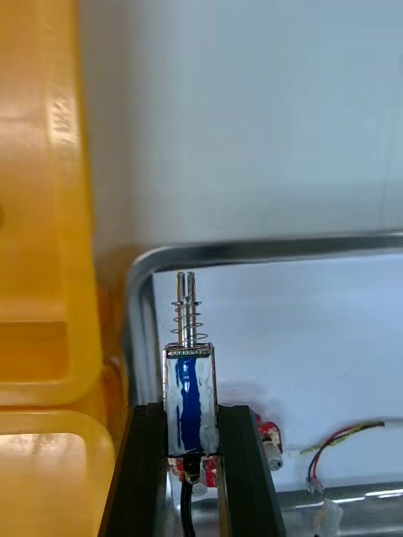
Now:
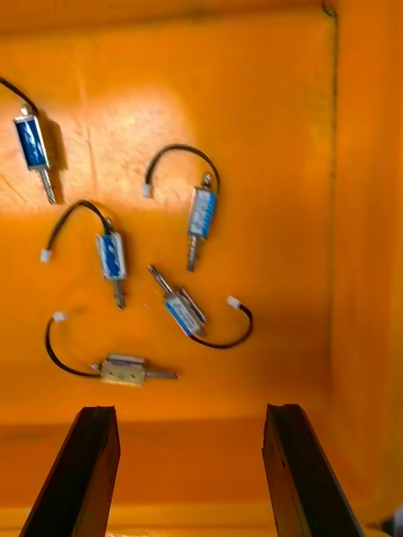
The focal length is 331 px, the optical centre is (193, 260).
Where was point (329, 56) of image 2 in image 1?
out of view
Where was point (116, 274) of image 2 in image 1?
out of view
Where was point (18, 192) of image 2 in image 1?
out of view
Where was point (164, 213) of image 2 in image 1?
out of view
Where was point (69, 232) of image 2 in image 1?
out of view
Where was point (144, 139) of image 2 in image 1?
out of view
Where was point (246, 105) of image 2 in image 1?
out of view
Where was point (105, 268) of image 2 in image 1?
out of view
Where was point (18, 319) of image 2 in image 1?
out of view
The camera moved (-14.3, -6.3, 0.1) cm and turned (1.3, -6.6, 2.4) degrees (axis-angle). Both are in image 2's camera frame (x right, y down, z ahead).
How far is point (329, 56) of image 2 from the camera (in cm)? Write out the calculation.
Same point in image 1: out of view, so can't triangulate
Depth ≈ 19.1 cm
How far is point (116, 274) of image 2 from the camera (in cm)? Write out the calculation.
Same point in image 1: out of view, so can't triangulate
Depth ≈ 21.1 cm
